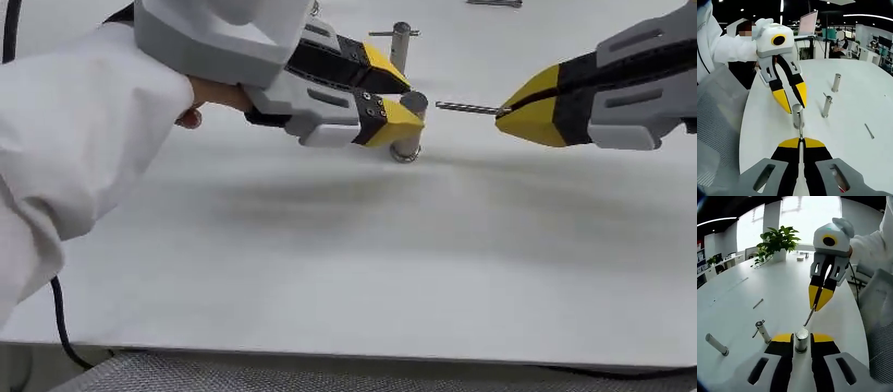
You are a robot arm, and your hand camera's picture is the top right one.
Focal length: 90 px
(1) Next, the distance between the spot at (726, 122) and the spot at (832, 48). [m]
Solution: 2.517 metres
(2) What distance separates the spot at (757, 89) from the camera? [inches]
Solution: 13.1 inches
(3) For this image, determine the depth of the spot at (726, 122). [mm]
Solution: 188 millimetres
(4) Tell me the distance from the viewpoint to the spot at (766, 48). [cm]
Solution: 13.9 centimetres
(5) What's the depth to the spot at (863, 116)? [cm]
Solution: 19.1 centimetres
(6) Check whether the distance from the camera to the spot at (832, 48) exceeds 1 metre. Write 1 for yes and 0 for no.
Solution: 1
